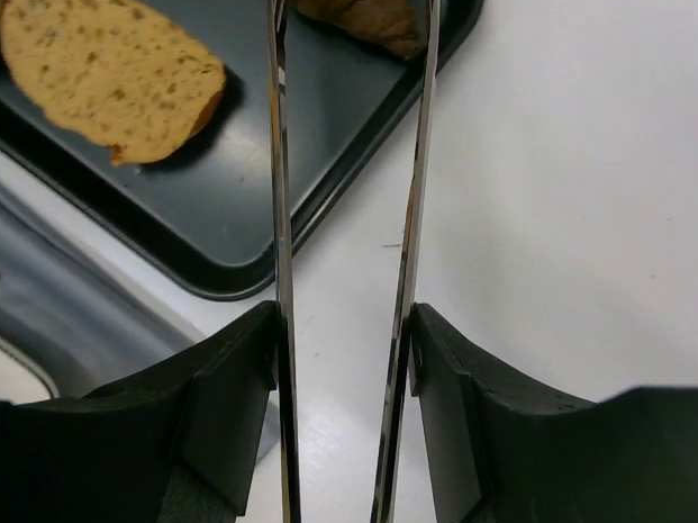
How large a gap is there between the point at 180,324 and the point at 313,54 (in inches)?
6.97

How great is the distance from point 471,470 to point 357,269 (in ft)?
0.654

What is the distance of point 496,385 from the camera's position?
8.0 cm

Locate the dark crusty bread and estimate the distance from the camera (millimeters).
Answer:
(363, 17), 223 millimeters

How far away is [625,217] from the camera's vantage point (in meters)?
0.263

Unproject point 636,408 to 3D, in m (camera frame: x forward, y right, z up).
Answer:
(0.033, 0.022, -0.011)

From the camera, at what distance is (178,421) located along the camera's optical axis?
0.240ft

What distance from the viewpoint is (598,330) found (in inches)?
10.68

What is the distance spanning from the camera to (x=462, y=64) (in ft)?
0.828

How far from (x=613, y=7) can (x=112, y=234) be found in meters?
0.312

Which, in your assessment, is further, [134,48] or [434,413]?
[134,48]

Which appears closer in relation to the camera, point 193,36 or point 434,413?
point 434,413

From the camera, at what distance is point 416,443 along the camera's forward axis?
0.280 metres

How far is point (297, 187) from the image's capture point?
0.851 feet

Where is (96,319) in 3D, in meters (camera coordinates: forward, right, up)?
(0.259, -0.147, -0.034)

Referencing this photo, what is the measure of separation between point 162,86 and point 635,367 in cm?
32.5

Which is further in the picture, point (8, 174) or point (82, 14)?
point (8, 174)

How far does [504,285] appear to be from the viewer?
0.268 metres
